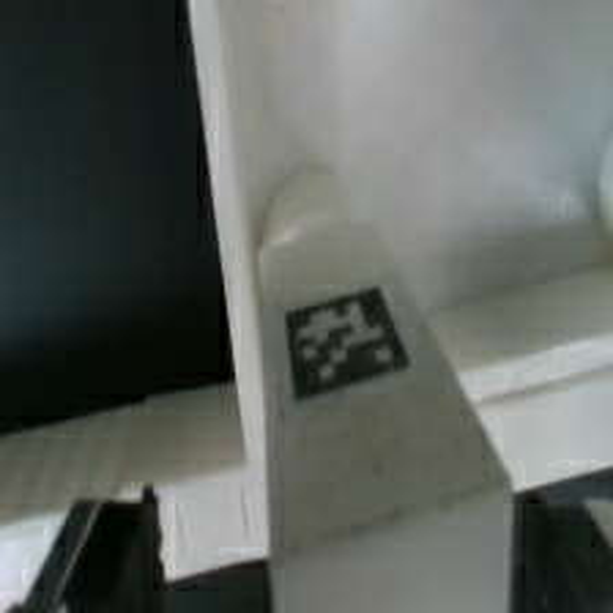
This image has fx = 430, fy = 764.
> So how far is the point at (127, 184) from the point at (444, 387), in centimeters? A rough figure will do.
11
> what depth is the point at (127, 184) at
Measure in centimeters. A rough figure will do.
14
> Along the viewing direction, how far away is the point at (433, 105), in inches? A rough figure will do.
5
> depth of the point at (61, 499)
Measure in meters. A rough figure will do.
0.13
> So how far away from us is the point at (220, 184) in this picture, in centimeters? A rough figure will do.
11
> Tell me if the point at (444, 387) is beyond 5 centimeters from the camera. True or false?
True
